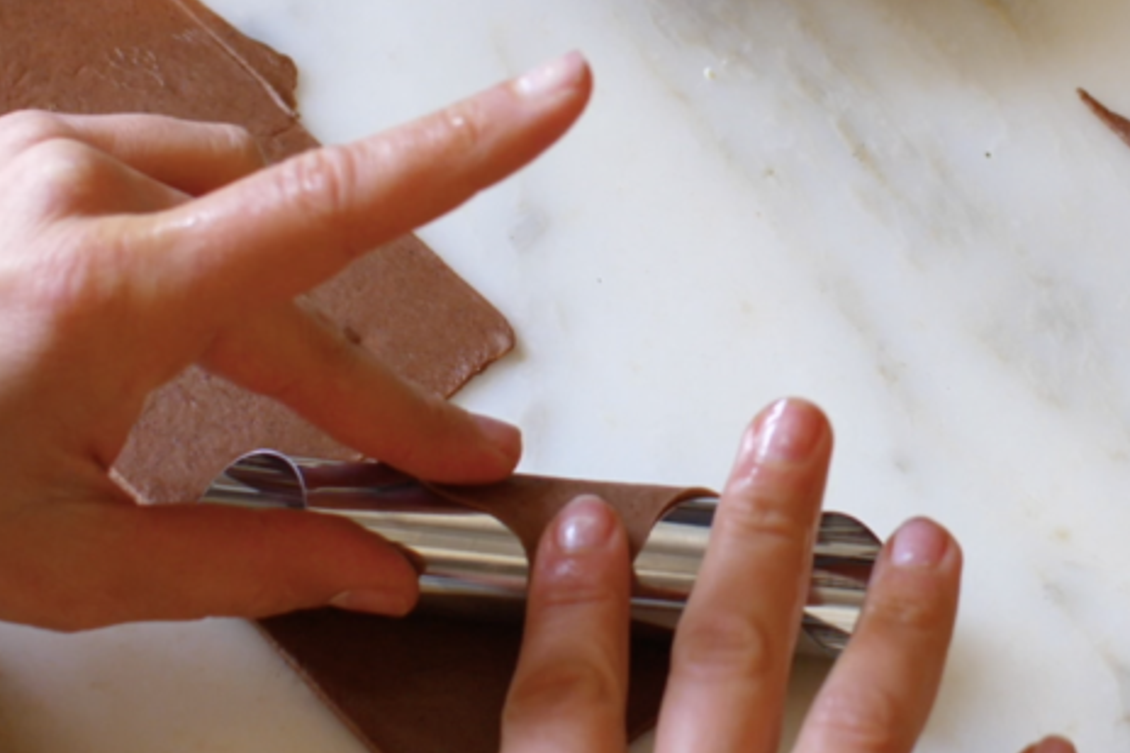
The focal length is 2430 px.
The longest measurement of the metal cannoli tube at (502, 561) is around 11.2cm.
The z-distance from the camera to the metal cannoli tube at (502, 561) is 41.2cm.
